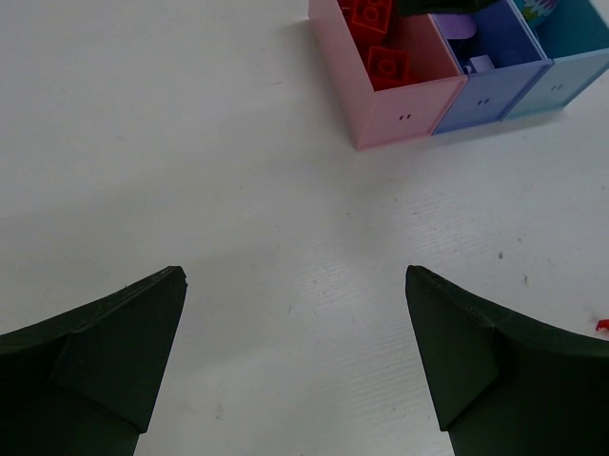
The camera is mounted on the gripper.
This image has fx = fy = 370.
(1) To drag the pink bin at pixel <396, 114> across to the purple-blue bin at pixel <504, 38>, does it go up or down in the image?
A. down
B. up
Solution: B
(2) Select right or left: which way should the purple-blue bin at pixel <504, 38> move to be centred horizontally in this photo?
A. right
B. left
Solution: B
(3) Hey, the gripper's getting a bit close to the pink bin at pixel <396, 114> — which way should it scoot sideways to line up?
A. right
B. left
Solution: A
